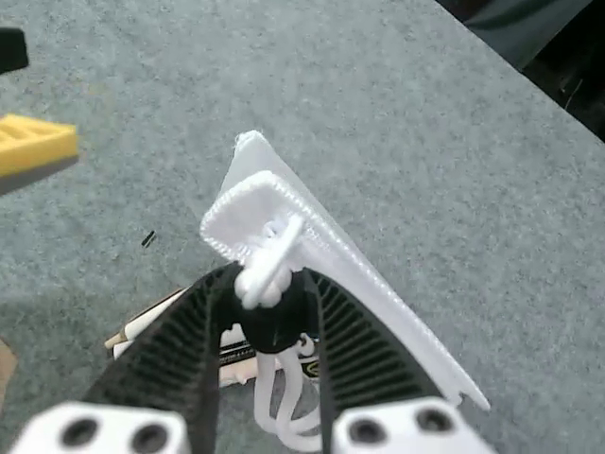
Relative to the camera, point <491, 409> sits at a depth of 29.4 centimeters.
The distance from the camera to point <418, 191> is 34.4 centimeters.
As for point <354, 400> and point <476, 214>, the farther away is point <476, 214>.
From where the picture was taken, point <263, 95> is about 35.0 centimeters away.
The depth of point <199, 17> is 36.6 centimeters.
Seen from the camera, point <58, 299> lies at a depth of 27.1 centimeters.
